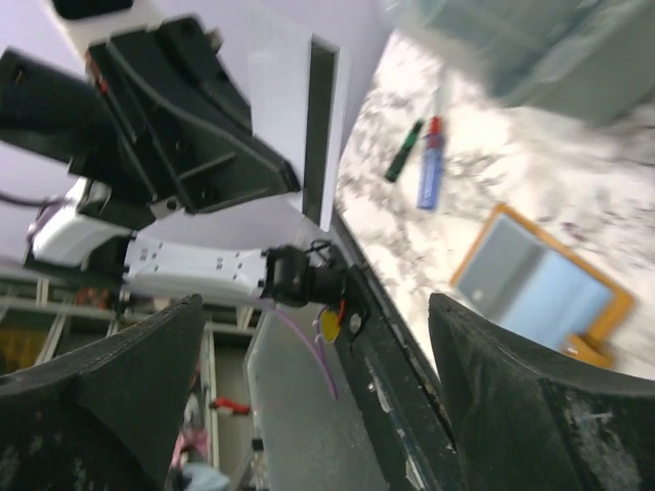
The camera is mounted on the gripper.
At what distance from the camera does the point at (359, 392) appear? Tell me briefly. The distance between the lens and the point at (359, 392) is 0.58 m.
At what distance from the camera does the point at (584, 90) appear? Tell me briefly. The distance between the lens and the point at (584, 90) is 0.27 m.
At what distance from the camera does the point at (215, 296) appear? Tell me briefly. The distance between the lens and the point at (215, 296) is 0.60 m.
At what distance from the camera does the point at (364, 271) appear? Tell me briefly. The distance between the lens and the point at (364, 271) is 0.64 m.
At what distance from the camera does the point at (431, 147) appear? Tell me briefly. The distance between the lens and the point at (431, 147) is 0.51 m.
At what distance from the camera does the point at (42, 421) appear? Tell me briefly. The distance between the lens and the point at (42, 421) is 0.06 m.
